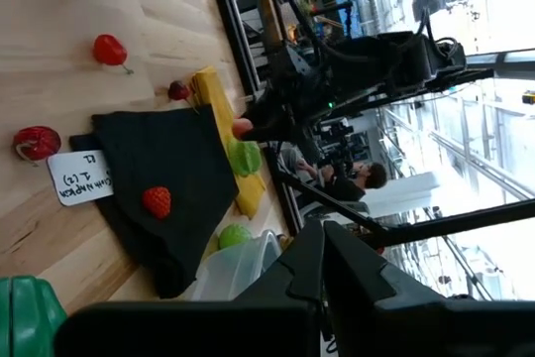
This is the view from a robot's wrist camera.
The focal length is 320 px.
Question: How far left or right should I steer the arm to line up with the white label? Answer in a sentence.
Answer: Centering the tool tip on the white label calls for a sideways translation of 16.4 cm to the left.

